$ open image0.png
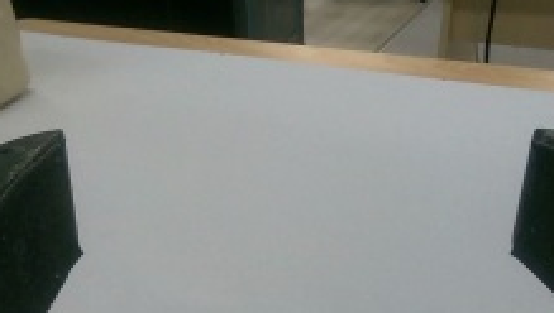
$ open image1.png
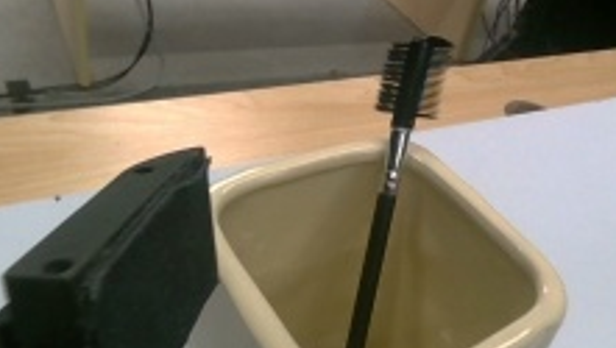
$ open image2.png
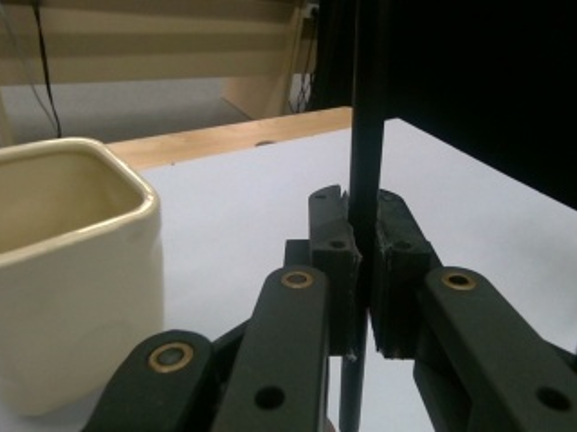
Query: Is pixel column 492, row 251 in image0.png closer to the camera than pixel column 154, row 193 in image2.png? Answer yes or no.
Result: no
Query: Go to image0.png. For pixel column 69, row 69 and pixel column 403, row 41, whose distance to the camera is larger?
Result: pixel column 403, row 41
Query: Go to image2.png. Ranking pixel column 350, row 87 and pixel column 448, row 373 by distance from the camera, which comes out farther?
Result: pixel column 350, row 87
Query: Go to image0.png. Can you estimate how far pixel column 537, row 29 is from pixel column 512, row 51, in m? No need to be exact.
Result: around 0.1 metres
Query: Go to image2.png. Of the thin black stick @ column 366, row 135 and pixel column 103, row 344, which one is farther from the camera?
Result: pixel column 103, row 344
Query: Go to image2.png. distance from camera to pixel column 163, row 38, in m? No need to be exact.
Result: around 1.5 metres
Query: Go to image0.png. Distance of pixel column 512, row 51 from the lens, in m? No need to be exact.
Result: around 1.6 metres
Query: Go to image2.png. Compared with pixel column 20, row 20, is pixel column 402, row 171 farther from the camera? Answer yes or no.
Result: no
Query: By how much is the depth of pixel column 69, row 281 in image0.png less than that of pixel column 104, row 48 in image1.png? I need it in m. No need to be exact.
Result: 1.5 metres
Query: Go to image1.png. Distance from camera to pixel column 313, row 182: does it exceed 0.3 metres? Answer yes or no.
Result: no
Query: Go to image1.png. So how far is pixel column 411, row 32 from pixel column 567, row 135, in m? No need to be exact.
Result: around 1.8 metres
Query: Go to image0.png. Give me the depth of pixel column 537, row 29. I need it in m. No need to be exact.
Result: around 1.5 metres
